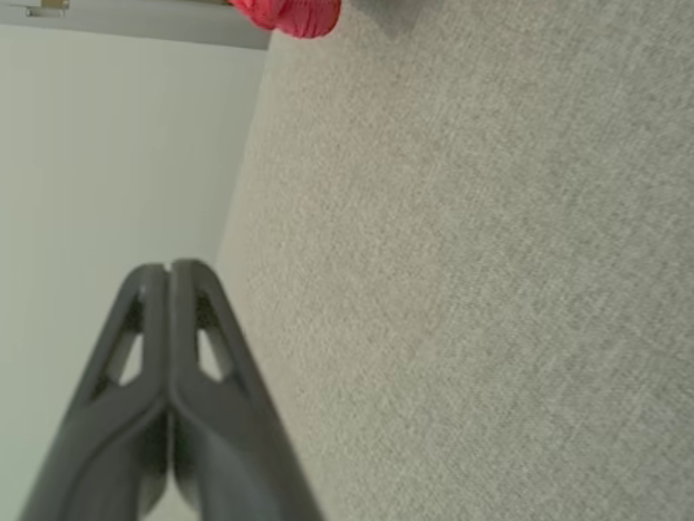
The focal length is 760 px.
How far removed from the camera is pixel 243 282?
43.7 cm

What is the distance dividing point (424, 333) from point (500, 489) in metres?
0.054

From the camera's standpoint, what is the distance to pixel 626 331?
20.1cm

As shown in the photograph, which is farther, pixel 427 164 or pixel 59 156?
pixel 59 156

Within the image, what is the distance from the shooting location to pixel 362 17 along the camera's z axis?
0.315 m

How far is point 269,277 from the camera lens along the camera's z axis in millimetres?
395

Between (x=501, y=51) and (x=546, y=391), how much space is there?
9.6cm

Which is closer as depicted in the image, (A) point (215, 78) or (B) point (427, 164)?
(B) point (427, 164)

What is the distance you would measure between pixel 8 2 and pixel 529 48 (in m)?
0.561

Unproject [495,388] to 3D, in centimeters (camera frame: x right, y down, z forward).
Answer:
(4.0, 3.6, 23.8)

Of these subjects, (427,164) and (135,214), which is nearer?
(427,164)

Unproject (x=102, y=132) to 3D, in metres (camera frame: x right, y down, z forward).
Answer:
(-0.240, -0.129, 0.743)

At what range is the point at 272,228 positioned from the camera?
396 mm

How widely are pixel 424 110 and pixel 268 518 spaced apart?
21.9cm

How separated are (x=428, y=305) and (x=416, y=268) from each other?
0.014m

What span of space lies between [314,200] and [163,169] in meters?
0.484

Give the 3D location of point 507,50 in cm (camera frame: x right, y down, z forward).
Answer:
(4.5, -6.0, 23.6)

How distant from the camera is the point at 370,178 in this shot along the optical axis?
0.304m

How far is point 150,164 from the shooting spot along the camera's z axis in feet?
2.577

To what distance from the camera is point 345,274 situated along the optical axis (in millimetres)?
317

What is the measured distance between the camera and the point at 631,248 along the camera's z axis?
200mm
